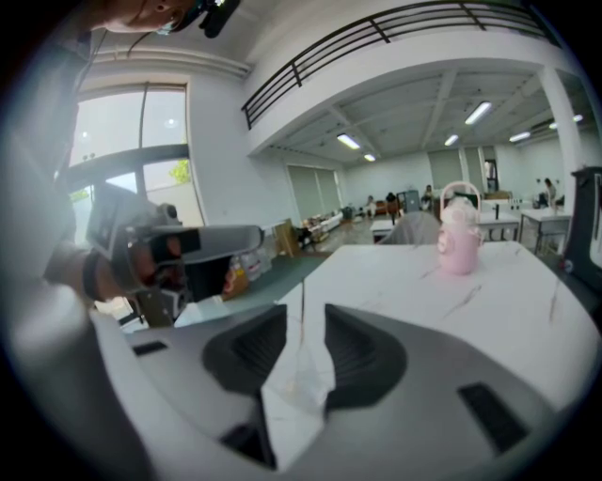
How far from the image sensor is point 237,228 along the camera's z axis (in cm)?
13.4

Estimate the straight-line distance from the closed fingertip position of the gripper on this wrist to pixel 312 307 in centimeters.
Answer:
24.9

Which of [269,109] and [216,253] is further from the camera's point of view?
[269,109]

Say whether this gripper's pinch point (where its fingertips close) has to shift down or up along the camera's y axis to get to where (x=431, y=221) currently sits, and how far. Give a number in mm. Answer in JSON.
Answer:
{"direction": "up", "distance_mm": 149}

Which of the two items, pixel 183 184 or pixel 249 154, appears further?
pixel 249 154

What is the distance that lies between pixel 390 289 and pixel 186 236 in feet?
1.30

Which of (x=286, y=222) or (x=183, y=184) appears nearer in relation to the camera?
(x=183, y=184)

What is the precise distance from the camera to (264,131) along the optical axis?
2.33 metres

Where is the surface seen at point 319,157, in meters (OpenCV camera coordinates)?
(0.555, -3.174, 5.141)

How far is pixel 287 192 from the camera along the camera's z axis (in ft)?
12.80

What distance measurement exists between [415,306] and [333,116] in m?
3.41

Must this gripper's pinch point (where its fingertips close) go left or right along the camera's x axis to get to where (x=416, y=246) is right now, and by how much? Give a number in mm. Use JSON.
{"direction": "right", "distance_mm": 408}

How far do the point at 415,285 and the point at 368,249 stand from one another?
0.840 feet

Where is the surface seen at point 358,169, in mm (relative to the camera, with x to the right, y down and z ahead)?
(2620, -3335, 6305)

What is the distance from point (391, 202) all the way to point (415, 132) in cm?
302.8

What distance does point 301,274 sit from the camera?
7.787 ft

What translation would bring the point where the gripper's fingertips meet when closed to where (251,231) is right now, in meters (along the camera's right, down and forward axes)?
(-0.049, -0.059, 0.036)

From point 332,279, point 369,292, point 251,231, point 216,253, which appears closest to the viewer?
point 216,253

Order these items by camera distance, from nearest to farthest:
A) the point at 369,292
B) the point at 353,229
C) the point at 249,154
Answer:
the point at 369,292 < the point at 249,154 < the point at 353,229

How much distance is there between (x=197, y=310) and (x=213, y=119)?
3803mm

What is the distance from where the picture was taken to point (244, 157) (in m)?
2.85

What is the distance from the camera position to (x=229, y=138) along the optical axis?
2549 millimetres

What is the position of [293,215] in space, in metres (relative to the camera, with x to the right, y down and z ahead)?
(-0.330, -0.645, 4.098)

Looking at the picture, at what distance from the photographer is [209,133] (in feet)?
7.21

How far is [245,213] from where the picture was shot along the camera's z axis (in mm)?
2928

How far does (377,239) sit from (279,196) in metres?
2.74

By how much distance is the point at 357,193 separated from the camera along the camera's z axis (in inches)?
267.98
